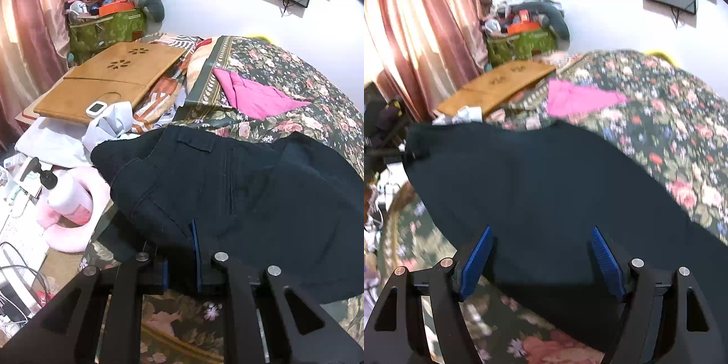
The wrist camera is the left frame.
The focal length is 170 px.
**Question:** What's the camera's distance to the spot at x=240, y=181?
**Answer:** 18.2 cm

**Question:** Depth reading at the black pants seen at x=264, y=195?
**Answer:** 16.8 cm

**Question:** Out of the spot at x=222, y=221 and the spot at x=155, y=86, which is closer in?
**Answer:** the spot at x=222, y=221

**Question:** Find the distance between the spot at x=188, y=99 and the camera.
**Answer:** 32.7 cm

